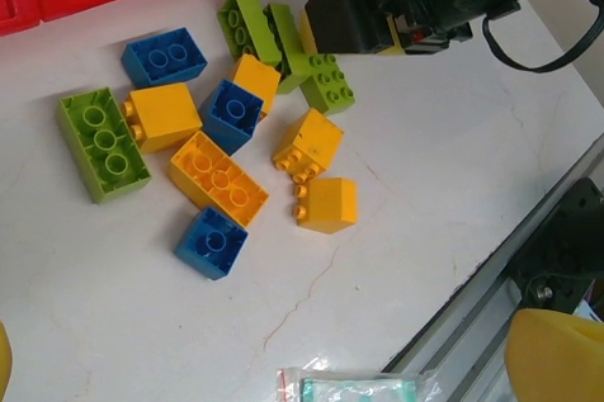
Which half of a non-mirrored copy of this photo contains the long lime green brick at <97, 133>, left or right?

Left

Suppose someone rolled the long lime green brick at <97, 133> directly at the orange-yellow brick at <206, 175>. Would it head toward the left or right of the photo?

Right

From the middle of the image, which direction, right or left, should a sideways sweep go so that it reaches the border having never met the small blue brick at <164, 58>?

Right

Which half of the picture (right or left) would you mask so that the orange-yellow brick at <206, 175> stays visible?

Right

